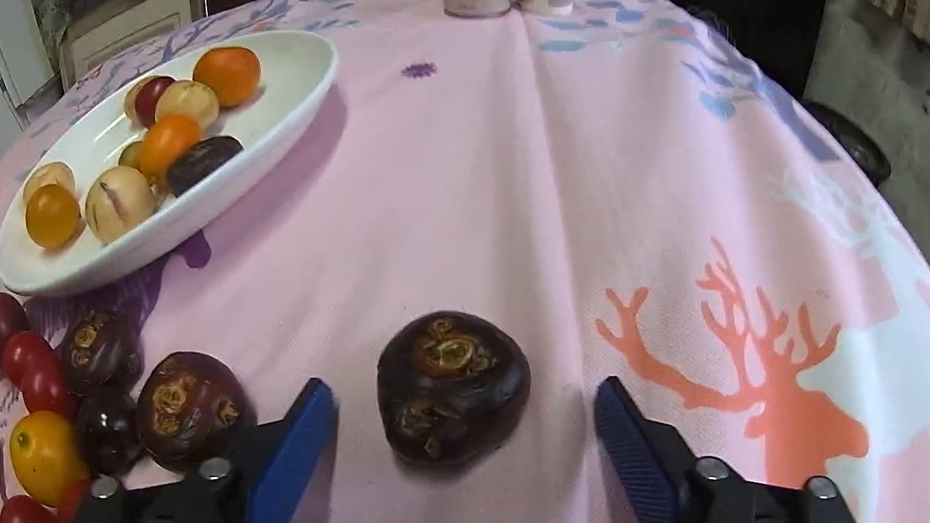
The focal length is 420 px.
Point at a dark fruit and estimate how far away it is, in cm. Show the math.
Pixel: (453, 375)
Edge pixels: (378, 387), (529, 387)
Size in the image = 529 - 378 = 151 px
Real size ≈ 3.9 cm
Depth = focal length · real size / size in the image = 420 · 3.9 / 151 = 10.8 cm
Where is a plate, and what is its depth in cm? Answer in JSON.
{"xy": [297, 60], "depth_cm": 24.2}
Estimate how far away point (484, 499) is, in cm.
9.8
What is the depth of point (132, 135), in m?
0.235
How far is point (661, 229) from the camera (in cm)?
14.9
